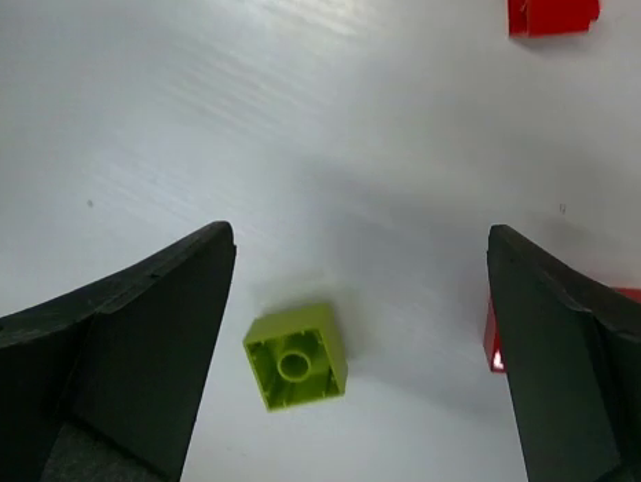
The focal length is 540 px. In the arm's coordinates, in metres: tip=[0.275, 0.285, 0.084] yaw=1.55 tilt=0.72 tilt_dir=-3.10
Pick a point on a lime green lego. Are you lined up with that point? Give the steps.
Lime green lego: pixel (292, 346)
Where the gripper would land if lowered straight down: (375, 190)
Offset right in the picture ≈ -0.031 m
Offset up in the picture ≈ -0.057 m
Picture right, in the arm's axes = (cos(yaw), sin(yaw)) = (cos(1.55), sin(1.55)) = (0.021, 1.000)
Picture up, in the arm's axes = (-sin(yaw), cos(yaw)) = (-1.000, 0.021)
Move = offset right · picture right + offset up · picture up = -0.031 · (0.021, 1.000) + (-0.057) · (-1.000, 0.021) = (0.056, -0.032) m
Goal = tip + move = (0.275, 0.285) + (0.056, -0.032) = (0.331, 0.253) m
Distance to move = √(0.056² + (-0.032)²) = 0.064 m
Lined up (within 0.02 m)? 0.064 ≥ 0.02, so no
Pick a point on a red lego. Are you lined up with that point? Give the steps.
Red lego: pixel (552, 2)
Where the gripper would land if lowered straight down: (375, 190)
Offset right in the picture ≈ 0.057 m
Offset up in the picture ≈ 0.067 m
Picture right, in the arm's axes = (cos(yaw), sin(yaw)) = (cos(1.55), sin(1.55)) = (0.021, 1.000)
Picture up, in the arm's axes = (-sin(yaw), cos(yaw)) = (-1.000, 0.021)
Move = offset right · picture right + offset up · picture up = 0.057 · (0.021, 1.000) + 0.067 · (-1.000, 0.021) = (-0.066, 0.058) m
Goal = tip + move = (0.275, 0.285) + (-0.066, 0.058) = (0.209, 0.343) m
Distance to move = √((-0.066)² + 0.058²) = 0.088 m
Lined up (within 0.02 m)? 0.088 ≥ 0.02, so no
